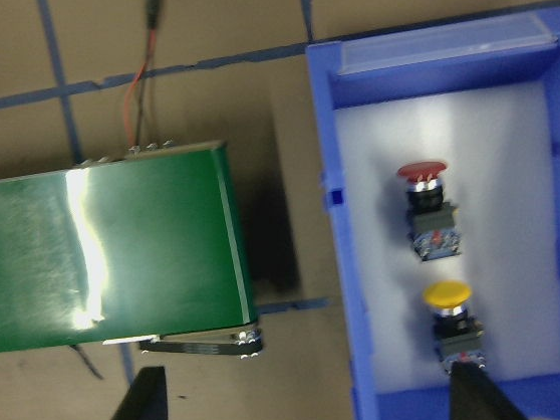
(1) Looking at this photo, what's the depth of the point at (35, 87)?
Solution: About 439 millimetres
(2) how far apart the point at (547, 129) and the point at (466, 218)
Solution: About 96 millimetres
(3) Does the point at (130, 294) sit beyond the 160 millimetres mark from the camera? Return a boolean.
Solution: True
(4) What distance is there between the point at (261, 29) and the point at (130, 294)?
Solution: About 259 millimetres
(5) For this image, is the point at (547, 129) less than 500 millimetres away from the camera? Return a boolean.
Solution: True
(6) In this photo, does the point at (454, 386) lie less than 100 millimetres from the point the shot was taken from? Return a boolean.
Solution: False
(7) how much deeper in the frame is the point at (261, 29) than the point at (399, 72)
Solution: About 62 millimetres
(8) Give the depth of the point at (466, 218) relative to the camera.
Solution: About 403 millimetres
